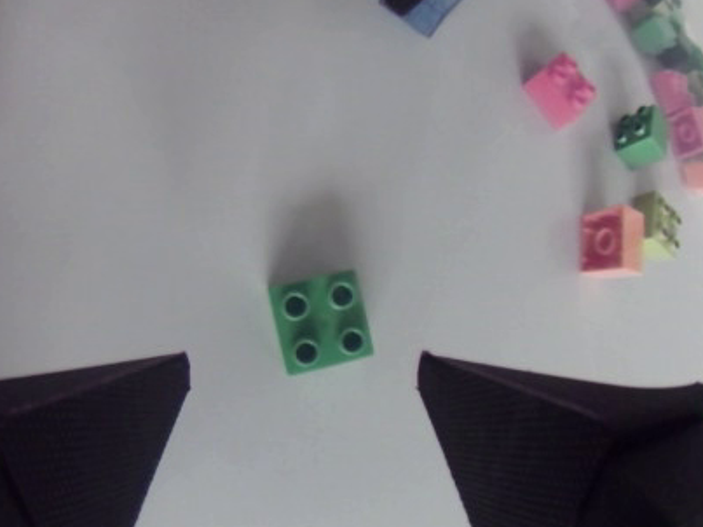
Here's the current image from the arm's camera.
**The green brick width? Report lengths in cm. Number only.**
3.1

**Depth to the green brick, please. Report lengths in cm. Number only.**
13.5

